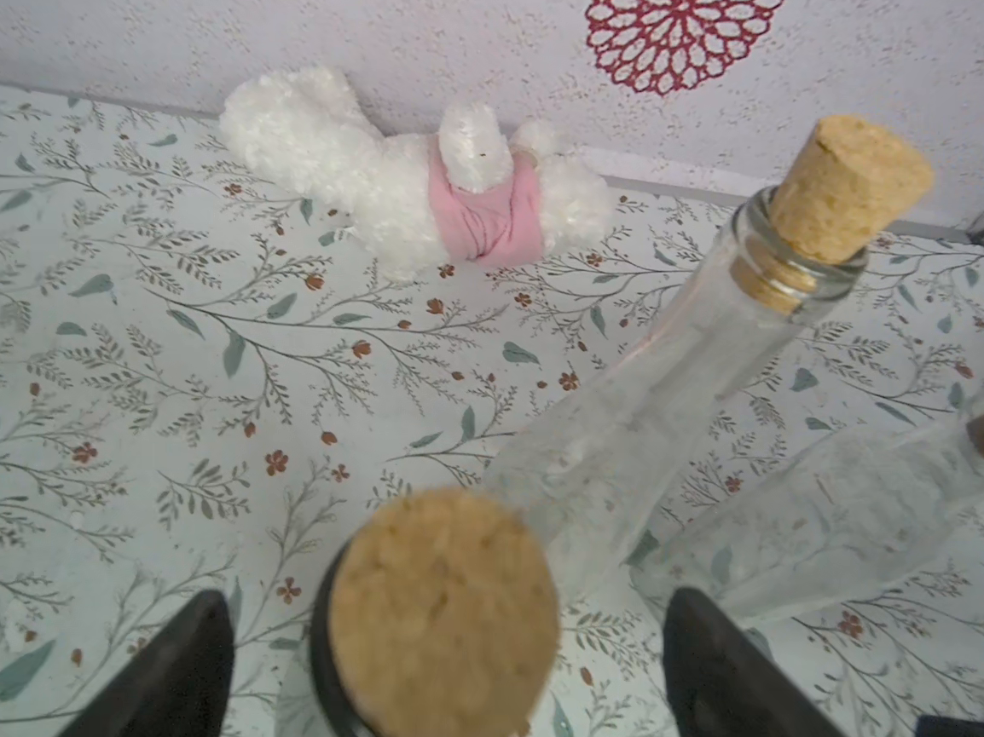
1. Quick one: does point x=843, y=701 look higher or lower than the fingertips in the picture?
lower
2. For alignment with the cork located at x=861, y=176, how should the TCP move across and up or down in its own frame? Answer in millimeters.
right: 76 / up: 58
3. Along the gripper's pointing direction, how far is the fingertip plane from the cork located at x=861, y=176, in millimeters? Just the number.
42
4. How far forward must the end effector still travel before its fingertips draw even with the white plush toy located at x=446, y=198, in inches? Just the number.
13.8
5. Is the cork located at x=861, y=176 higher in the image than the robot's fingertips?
yes
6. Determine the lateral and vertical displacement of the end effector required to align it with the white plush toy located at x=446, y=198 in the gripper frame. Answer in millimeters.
left: 7 / down: 46
